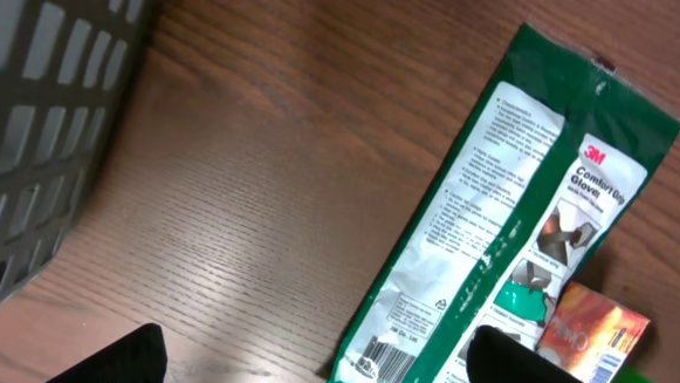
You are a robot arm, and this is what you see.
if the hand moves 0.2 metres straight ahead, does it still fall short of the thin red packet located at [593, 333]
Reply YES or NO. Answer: NO
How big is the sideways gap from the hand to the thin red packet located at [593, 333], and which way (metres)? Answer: 0.181 metres right
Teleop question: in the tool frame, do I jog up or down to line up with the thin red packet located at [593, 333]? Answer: down
